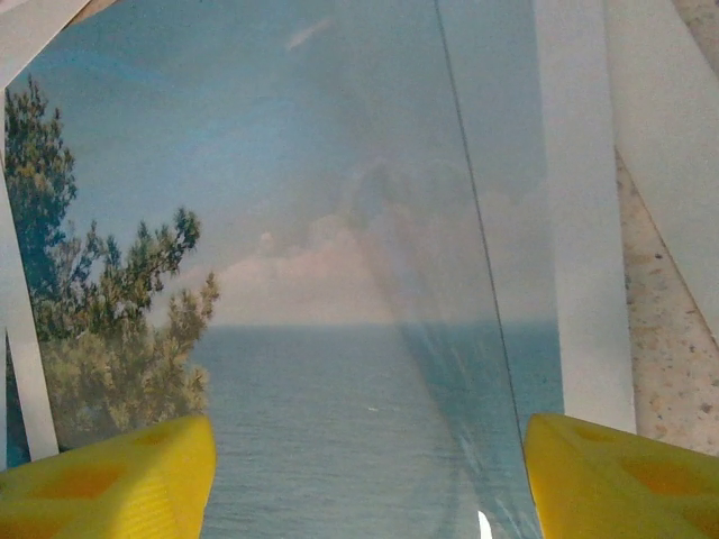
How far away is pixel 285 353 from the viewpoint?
0.505ft

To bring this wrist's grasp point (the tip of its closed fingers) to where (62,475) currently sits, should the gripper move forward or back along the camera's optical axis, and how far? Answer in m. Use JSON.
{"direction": "back", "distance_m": 0.023}

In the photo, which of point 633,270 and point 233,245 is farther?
point 233,245

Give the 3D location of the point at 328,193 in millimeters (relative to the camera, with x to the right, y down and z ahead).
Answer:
(-11, -27, 149)

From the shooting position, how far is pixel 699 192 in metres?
0.105

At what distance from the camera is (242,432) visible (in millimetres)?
161

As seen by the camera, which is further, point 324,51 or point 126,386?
point 126,386

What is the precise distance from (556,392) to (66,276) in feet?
0.712

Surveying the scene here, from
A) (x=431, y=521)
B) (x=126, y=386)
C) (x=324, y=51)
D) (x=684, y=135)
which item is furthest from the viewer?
(x=126, y=386)

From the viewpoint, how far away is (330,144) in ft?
0.489

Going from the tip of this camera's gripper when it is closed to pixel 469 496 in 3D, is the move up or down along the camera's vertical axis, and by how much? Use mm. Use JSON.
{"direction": "down", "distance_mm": 29}

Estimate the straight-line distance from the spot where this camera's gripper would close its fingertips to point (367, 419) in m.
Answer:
0.048

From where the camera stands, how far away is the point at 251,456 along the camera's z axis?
0.159 m

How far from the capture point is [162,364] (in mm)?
180

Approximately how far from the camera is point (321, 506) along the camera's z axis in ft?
0.478

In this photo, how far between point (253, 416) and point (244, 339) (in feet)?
0.091

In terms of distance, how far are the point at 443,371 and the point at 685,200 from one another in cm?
7.6

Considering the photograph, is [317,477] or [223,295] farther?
[223,295]

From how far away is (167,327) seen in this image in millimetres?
179

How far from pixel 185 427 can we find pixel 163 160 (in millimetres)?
136

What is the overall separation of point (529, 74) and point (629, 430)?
0.322 feet

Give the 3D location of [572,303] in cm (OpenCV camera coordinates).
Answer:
(5.6, 0.8, 11.6)

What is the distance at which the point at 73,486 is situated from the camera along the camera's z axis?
0.230 feet

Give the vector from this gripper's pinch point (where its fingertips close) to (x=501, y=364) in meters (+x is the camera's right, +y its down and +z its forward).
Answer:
(0.038, -0.009, 0.030)

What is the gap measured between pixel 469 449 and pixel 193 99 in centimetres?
16.5

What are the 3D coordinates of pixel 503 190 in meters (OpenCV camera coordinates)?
(0.040, -0.024, 0.125)

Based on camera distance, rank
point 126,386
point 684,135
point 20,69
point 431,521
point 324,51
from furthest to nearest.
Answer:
point 20,69 > point 126,386 > point 324,51 > point 431,521 > point 684,135
